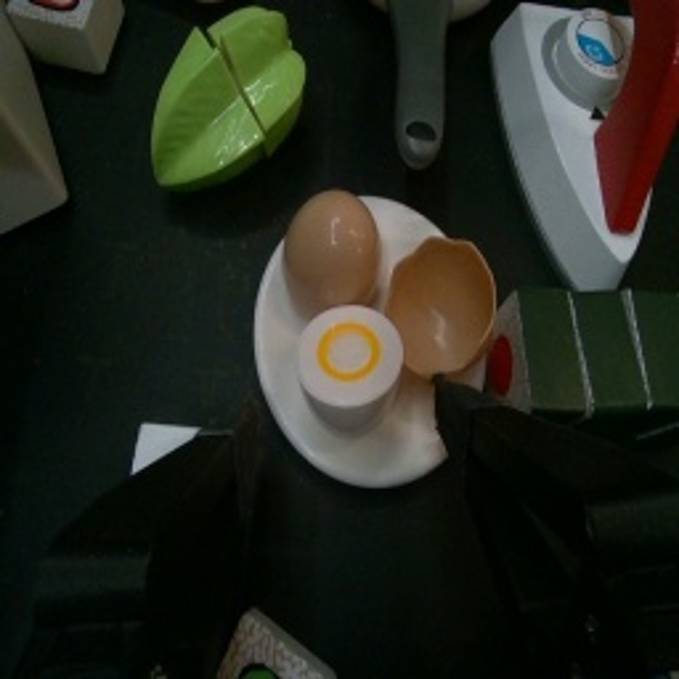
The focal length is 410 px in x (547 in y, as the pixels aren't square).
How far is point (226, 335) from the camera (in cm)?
18.4
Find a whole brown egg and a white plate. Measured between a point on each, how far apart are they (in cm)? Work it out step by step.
Whole brown egg: at (330, 245), depth: about 16.0 cm
White plate: at (298, 438), depth: about 16.4 cm
Offset across the image: about 5.8 cm
Depth offset = 16.4 - 16.0 = 0.4 cm
Distance = sqrt(offset across the image^2 + depth offset^2) = sqrt(5.8^2 + 0.4^2) = 5.8 cm
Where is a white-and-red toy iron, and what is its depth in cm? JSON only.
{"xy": [571, 80], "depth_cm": 20.4}
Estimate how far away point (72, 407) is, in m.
0.170
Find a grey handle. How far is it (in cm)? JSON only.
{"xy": [412, 107], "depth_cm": 17.5}
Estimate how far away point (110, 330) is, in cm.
18.1
